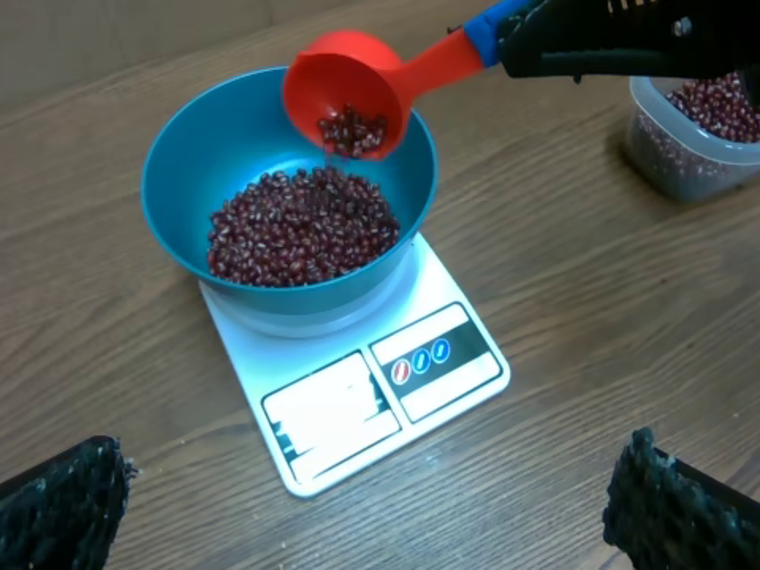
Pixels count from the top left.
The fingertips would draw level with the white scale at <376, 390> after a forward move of 182 mm.
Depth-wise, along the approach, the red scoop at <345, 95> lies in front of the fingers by 201 mm.
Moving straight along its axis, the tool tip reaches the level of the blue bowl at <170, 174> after 236 mm.
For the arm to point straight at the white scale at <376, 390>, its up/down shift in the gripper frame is 122 mm down.
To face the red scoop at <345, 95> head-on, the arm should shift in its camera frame up.
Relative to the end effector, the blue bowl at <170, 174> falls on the left.
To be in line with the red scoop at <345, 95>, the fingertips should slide 15 mm left.
